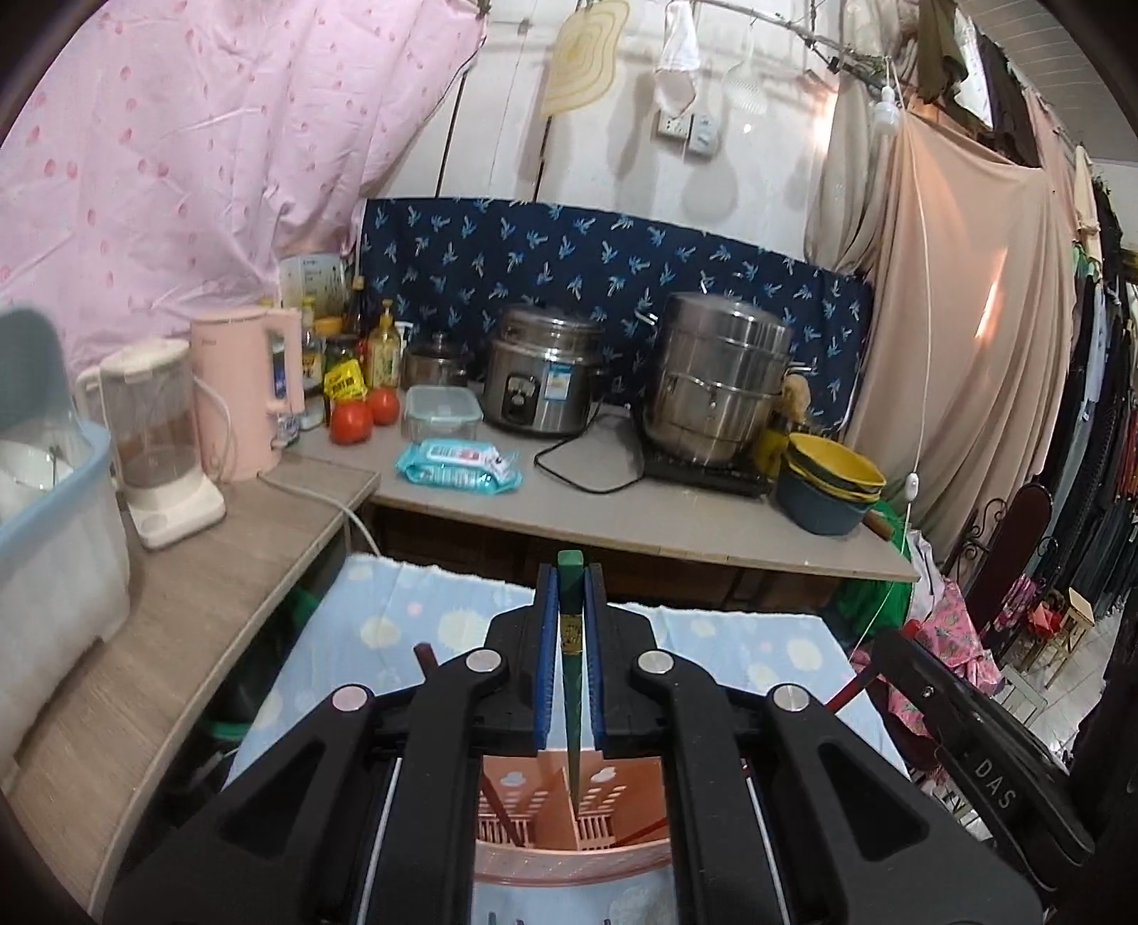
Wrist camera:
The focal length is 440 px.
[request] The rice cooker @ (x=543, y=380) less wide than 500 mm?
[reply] Yes
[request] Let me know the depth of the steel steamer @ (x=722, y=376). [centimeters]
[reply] 76.8 cm
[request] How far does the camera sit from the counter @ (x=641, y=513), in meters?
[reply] 0.732 m
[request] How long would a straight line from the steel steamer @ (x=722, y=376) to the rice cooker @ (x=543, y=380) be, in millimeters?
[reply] 349 mm
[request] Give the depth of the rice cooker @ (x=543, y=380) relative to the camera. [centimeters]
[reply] 86.2 cm
